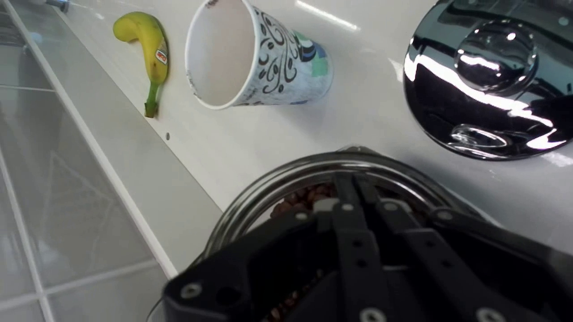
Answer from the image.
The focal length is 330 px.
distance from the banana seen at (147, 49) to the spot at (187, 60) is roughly 11.0 in
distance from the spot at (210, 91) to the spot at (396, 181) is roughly 7.0 in
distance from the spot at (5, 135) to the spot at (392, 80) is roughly 19.5 in
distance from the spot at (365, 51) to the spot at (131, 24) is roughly 16.9 in
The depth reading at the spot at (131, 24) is 21.3 in.
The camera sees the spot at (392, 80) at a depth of 11.2 in.
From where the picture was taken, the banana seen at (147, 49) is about 20.2 in away.
